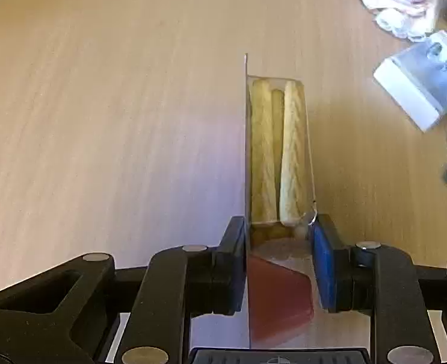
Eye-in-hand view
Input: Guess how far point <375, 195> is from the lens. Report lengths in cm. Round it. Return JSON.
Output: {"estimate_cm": 22}
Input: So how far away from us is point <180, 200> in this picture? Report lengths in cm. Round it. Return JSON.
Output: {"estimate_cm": 20}
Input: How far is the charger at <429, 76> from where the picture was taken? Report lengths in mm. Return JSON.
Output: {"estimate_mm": 252}
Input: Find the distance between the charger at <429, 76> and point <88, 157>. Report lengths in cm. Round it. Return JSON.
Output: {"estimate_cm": 20}
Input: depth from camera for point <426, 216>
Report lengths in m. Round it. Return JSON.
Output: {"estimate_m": 0.22}
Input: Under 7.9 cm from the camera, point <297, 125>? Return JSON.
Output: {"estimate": false}
